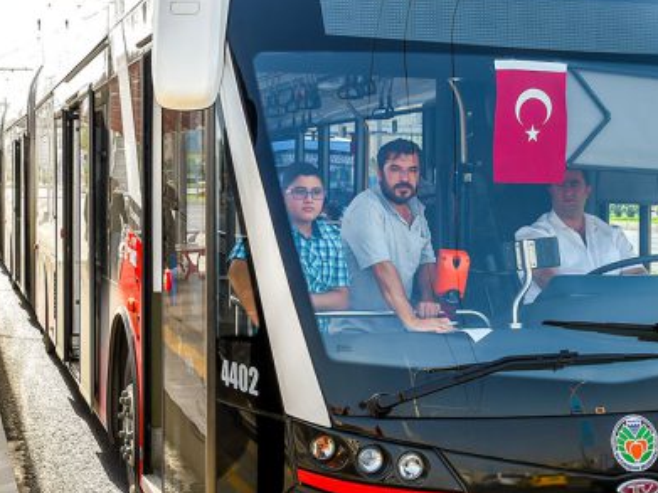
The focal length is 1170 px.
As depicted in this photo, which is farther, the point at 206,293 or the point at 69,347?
the point at 69,347

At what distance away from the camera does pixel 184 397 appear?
447 centimetres

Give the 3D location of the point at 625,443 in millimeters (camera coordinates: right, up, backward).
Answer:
(891, -591, -3575)

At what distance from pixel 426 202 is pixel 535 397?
70 cm

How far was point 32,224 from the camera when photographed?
1278 centimetres

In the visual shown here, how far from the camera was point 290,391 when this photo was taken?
3.53 meters

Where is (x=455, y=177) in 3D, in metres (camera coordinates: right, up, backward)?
(0.41, 0.22, -3.77)

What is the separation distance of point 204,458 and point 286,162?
43.3 inches

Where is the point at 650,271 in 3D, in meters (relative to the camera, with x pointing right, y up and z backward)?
(1.08, -0.08, -3.95)

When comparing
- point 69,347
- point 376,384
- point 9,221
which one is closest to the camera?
point 376,384

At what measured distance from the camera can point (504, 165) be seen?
149 inches

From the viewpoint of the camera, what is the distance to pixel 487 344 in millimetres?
3599

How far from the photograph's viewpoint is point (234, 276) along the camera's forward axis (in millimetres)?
3744

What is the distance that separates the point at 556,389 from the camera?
11.6ft

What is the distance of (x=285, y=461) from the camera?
11.6 feet

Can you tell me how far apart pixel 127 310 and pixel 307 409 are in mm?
2436

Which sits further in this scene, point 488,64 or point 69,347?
point 69,347

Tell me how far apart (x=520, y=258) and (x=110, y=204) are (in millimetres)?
3285

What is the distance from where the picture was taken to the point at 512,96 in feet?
12.5

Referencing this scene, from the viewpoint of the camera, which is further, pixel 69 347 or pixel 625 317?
pixel 69 347

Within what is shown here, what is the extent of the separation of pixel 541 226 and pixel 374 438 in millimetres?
929

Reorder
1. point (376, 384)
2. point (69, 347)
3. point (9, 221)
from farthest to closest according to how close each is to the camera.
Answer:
point (9, 221)
point (69, 347)
point (376, 384)

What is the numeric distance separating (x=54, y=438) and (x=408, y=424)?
5.13 meters
